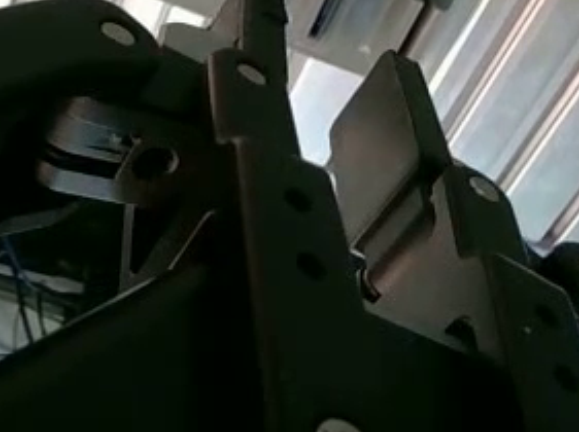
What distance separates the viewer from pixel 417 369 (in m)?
0.091

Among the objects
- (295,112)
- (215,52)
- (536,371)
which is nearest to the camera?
(536,371)

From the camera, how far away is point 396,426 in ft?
0.251

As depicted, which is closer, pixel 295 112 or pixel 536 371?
pixel 536 371

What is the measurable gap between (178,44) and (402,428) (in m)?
0.075

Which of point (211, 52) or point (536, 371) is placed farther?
point (211, 52)

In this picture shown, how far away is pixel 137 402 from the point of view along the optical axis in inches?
2.85

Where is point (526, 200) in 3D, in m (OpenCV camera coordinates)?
(0.116, -0.008, 0.405)

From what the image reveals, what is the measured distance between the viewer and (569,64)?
360 millimetres

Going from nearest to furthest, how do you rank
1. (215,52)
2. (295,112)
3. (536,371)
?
1. (536,371)
2. (215,52)
3. (295,112)

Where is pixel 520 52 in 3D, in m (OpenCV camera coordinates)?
(0.101, -0.072, 0.355)

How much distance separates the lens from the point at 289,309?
0.081m

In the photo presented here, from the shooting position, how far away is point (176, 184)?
0.365 feet

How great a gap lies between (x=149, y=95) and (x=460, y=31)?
26.3 centimetres

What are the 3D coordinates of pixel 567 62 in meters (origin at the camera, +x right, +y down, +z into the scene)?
(0.123, -0.068, 0.359)

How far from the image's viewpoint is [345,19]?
1.105ft

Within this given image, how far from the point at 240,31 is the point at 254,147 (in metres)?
0.037

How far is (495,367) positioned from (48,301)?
122.0cm

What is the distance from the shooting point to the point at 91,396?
71 mm

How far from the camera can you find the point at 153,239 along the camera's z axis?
112 mm

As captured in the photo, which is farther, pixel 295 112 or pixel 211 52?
pixel 295 112

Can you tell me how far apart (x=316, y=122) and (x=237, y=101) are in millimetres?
266
